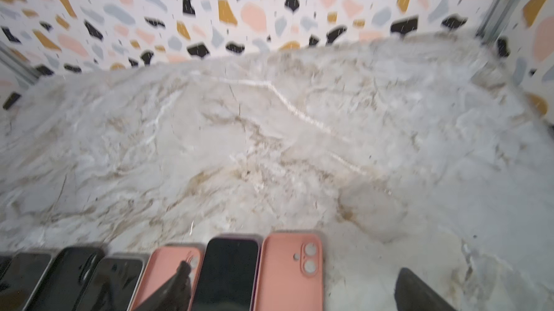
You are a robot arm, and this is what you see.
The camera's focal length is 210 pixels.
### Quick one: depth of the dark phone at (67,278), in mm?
279

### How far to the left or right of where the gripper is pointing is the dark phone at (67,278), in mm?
300 to the left

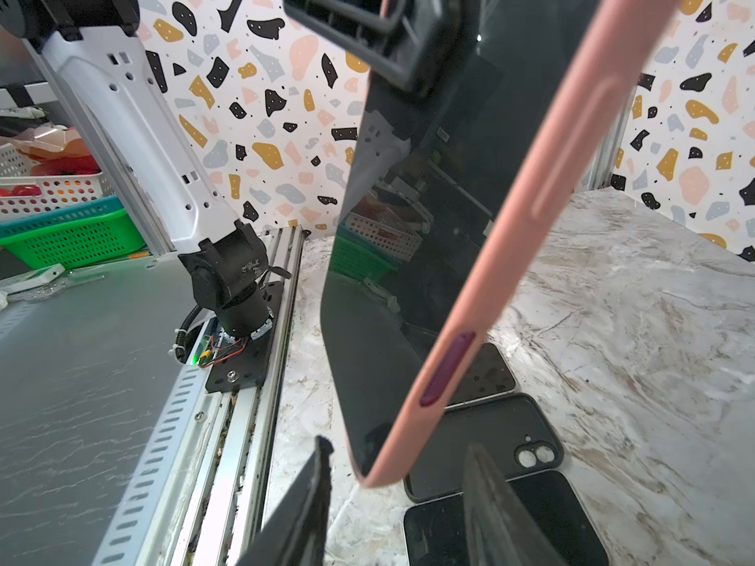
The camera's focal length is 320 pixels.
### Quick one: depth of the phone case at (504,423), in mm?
325

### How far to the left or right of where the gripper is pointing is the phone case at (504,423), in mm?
111 to the right

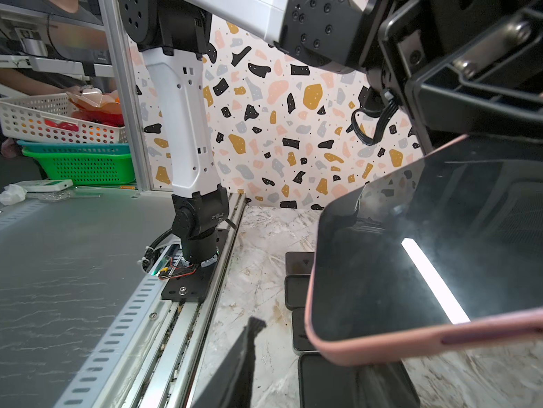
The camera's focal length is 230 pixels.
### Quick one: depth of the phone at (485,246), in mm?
65

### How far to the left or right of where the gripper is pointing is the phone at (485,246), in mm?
52 to the right

